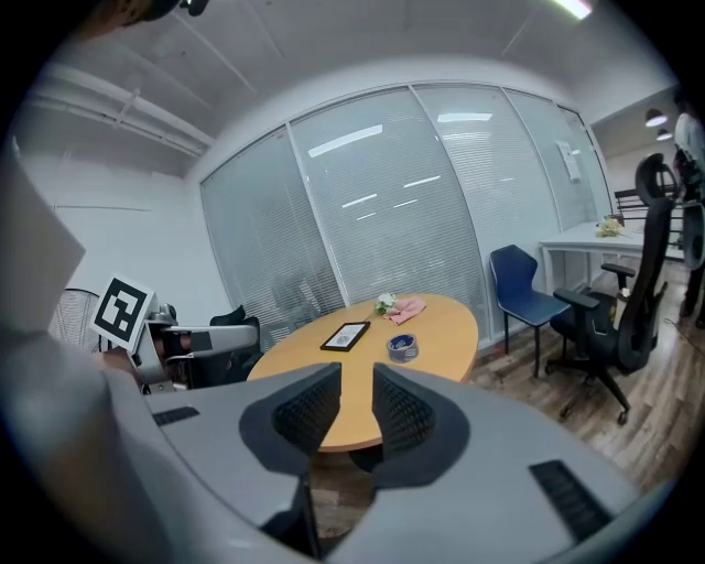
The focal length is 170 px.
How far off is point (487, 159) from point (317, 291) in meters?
1.736

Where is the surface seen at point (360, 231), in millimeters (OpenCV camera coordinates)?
(39, -357, 1150)

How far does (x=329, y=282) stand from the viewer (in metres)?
1.246

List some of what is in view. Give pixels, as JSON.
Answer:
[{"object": "tape", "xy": [402, 346]}]

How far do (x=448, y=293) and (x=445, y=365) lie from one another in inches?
36.65

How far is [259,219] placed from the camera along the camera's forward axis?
1.218 meters

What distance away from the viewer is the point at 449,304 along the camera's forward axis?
0.686 m

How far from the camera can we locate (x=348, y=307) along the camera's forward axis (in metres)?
1.188

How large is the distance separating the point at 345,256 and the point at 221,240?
3.907 ft

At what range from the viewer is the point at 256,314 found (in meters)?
1.371

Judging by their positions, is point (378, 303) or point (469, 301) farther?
point (469, 301)

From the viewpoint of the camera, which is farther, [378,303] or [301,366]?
[378,303]

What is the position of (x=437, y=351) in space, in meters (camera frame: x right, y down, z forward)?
(0.236, 0.199, 0.427)

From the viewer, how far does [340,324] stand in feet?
2.970

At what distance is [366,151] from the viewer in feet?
3.410

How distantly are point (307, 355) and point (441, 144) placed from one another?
5.332 feet

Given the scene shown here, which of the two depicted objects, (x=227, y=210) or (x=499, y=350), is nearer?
(x=499, y=350)

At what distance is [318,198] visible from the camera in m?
1.139
